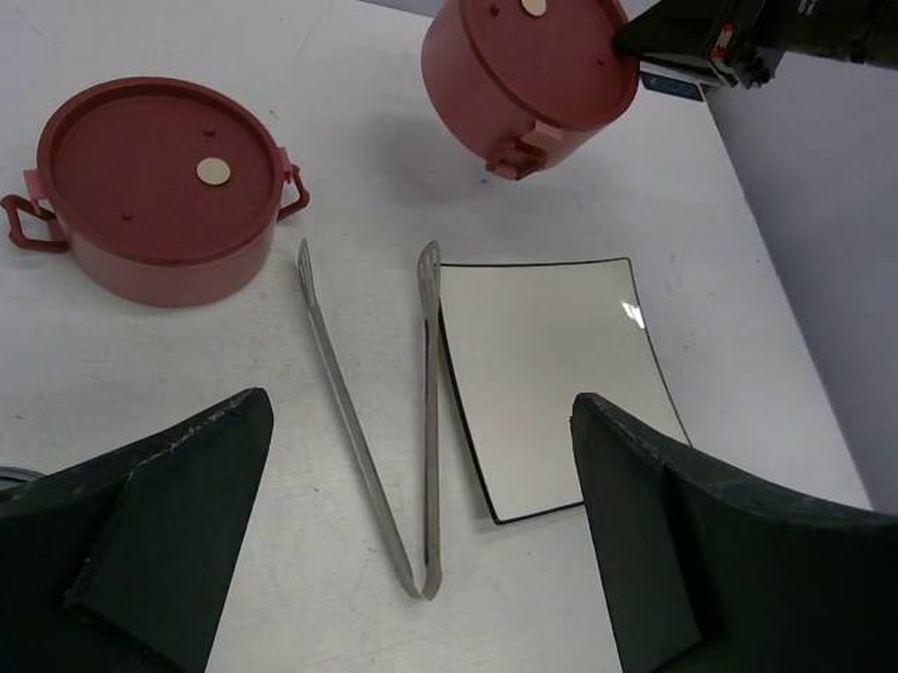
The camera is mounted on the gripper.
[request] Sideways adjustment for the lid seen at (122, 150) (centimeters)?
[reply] left by 20.3 cm
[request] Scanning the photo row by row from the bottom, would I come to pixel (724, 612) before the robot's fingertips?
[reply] yes
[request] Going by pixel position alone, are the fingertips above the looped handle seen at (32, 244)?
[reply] no
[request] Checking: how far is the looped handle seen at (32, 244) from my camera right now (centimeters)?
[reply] approx. 35.1 cm
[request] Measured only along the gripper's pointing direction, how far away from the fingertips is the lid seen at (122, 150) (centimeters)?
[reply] approx. 23.9 cm
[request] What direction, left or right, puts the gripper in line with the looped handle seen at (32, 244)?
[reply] left
